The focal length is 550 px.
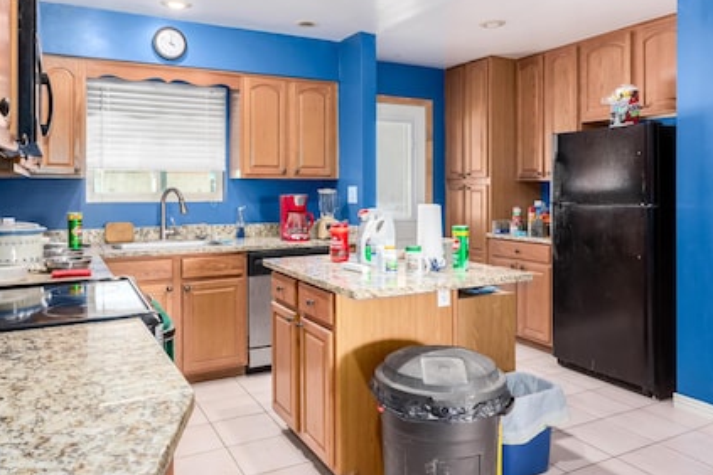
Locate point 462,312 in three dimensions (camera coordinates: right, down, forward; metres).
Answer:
(0.48, 0.33, 2.53)

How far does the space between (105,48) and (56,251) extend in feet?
4.92

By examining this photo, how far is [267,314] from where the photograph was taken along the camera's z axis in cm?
394

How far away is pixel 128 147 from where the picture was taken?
412 cm

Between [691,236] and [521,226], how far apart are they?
193 centimetres

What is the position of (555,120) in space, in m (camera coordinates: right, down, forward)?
(1.67, -0.99, 4.64)

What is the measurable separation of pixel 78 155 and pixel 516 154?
3.67 meters

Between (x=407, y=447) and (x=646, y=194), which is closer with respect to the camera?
(x=407, y=447)

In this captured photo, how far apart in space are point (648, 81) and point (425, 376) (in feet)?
10.2

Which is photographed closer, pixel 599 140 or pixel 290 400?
pixel 290 400

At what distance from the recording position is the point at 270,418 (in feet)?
10.5

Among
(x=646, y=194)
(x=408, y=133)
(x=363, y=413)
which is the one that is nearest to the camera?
(x=363, y=413)

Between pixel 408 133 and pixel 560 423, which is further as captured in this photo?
pixel 408 133

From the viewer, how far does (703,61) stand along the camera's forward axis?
3.15 m

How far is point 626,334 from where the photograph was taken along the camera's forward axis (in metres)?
3.58

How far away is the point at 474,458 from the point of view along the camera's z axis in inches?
76.8

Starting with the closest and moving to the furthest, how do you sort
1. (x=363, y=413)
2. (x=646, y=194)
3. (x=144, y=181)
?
1. (x=363, y=413)
2. (x=646, y=194)
3. (x=144, y=181)

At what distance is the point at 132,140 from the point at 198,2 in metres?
1.20

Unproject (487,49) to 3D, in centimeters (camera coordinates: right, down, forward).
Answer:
(115, -164, 475)

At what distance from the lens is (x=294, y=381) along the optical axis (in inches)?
108

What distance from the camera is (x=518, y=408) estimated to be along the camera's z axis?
2.42 meters

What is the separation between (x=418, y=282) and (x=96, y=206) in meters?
2.76

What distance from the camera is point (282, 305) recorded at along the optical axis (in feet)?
9.28
